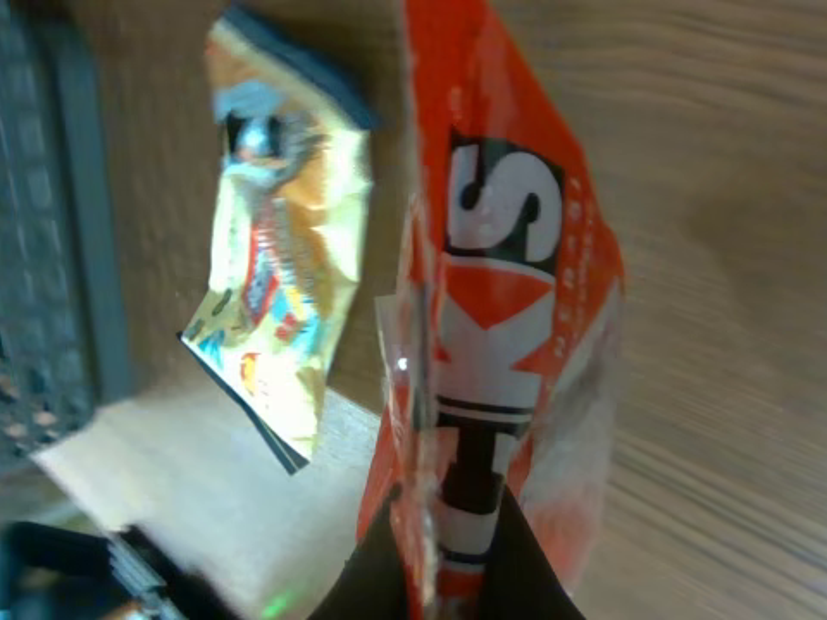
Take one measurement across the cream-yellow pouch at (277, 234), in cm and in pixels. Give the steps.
True span ≈ 21.1 cm
Opposite edges: (260, 433), (294, 45)
Span in pixels = √((294 − 260)² + (433 − 45)²) = 389 px
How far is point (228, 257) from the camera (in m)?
0.332
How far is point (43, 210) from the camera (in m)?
0.416
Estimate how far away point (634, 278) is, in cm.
21.2
